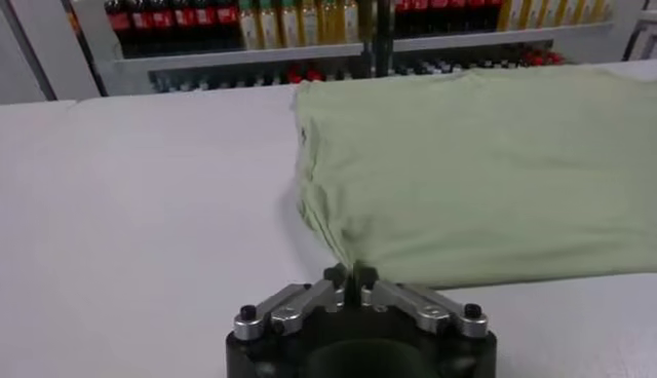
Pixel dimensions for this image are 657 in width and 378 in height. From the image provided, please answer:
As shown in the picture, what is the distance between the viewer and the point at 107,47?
115.1 cm

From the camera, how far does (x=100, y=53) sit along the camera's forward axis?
3.711 feet

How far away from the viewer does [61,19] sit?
165.3cm

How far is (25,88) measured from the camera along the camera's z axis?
1.81m

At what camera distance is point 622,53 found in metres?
1.30
